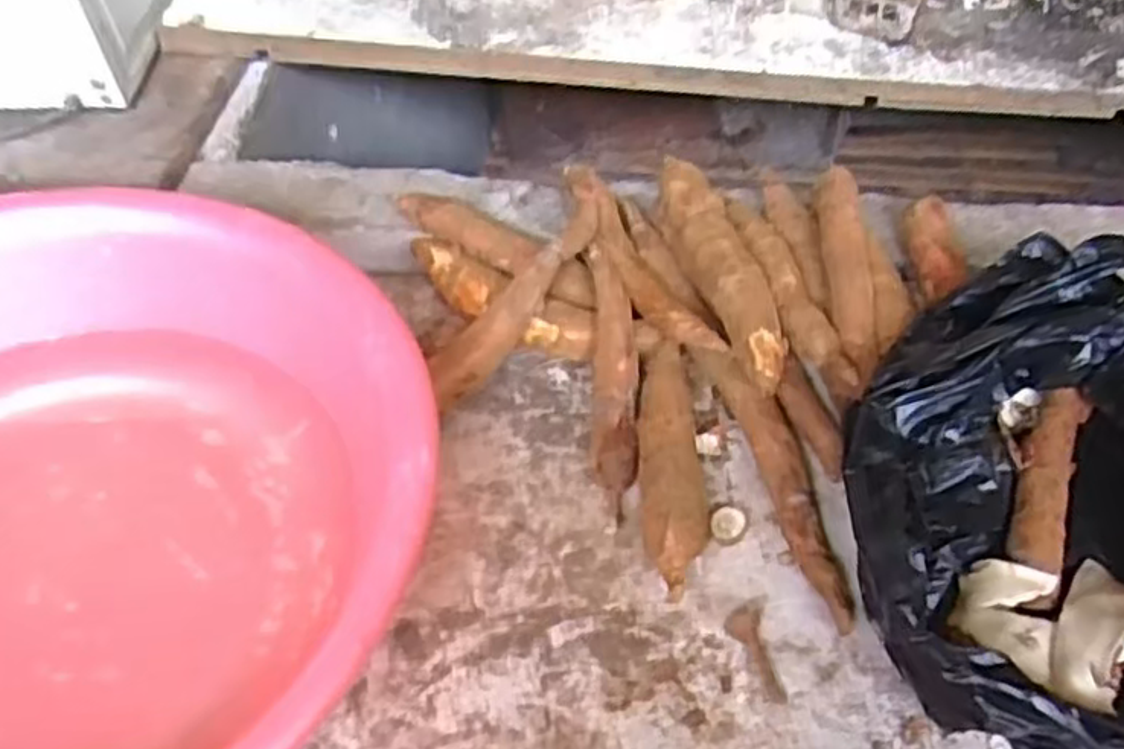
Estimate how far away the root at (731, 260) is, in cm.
65.3
